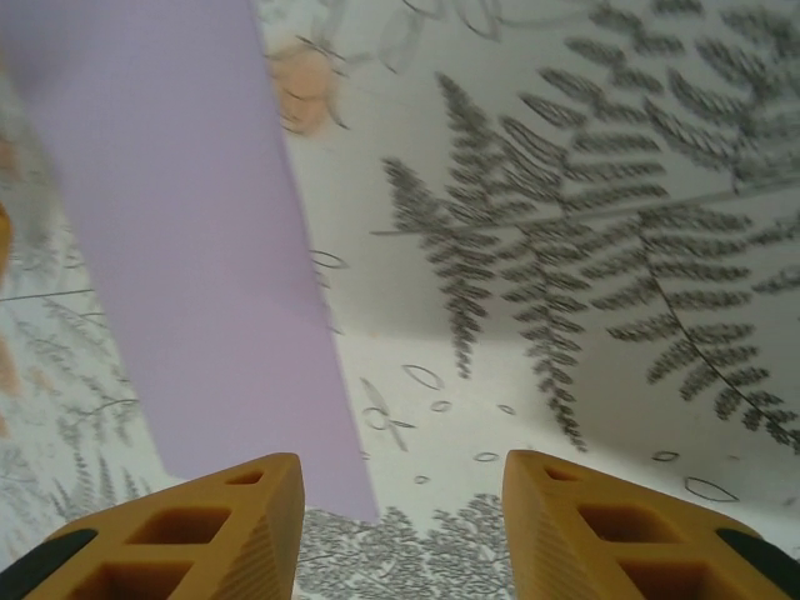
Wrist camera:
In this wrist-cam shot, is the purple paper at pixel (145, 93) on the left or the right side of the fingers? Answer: left
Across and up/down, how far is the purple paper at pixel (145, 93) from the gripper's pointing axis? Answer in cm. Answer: left by 6.7 / up by 6.4
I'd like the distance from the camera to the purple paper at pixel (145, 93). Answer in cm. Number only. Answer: 12.8
